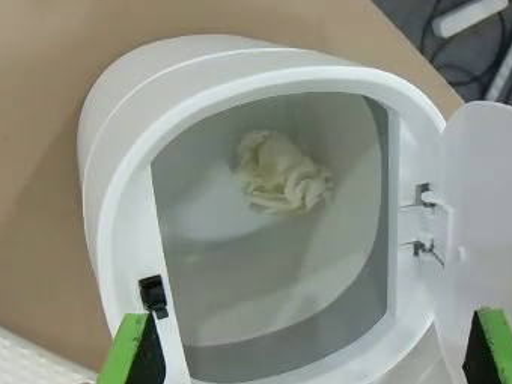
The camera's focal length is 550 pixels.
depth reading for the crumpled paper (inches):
11.2
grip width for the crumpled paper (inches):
2.0
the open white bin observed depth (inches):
5.8
